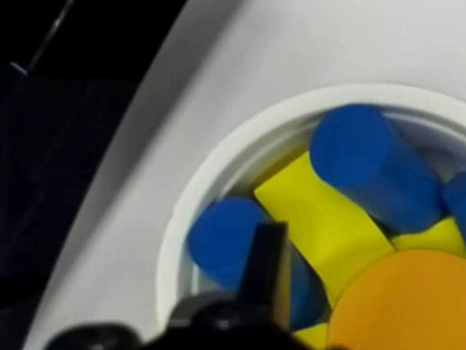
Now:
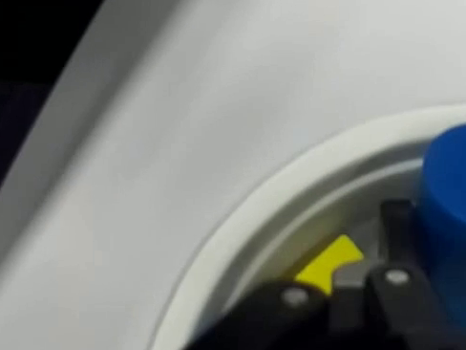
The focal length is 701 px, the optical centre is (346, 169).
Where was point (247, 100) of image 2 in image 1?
[269, 98]
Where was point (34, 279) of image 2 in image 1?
[124, 223]
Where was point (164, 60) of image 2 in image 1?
[212, 70]
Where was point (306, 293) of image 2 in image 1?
on the gripper
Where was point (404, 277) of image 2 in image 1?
on the gripper
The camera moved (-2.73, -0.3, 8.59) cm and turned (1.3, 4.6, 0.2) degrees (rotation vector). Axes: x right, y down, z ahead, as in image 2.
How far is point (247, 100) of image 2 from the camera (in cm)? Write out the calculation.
Same point in image 1: (269, 98)
Lens distortion: small
Without the rotation = (269, 98) rotated by (-1.3, -4.6, -0.2) degrees = (211, 114)
Parallax in x = 211 - 247 = -36 px
Pixels from centre = 211 - 346 = -135 px
Depth = (focal length * move right - pixels from centre * move ahead) / parallax = (701 * (-2.73) - (-135) * 8.59) / (-36) = (-1913.73 - (-1159.65)) / (-36) = -754.08 / (-36) = 20.9 cm
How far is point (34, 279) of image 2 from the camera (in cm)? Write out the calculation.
Same point in image 1: (124, 223)
Lens distortion: small
Without the rotation = (124, 223) rotated by (-1.3, -4.6, -0.2) degrees = (60, 242)
Parallax in y = 242 - 279 = -37 px
Pixels from centre = 242 - 169 = 73 px
Depth = (focal length * move down - pixels from centre * move ahead) / parallax = (701 * (-0.3) - 73 * 8.59) / (-37) = (-210.3 - 627.07) / (-37) = -837.37 / (-37) = 22.6 cm
